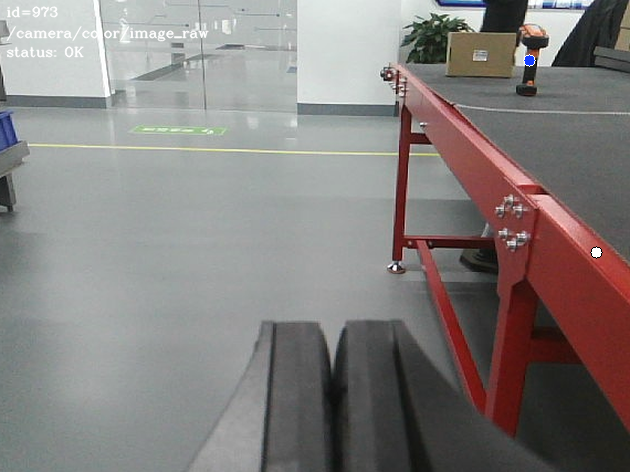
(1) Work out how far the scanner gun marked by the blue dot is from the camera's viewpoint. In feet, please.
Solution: 4.8 feet
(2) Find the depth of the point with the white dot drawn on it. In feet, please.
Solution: 1.8 feet
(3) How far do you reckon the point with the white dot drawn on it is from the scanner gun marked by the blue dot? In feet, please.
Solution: 3.6 feet
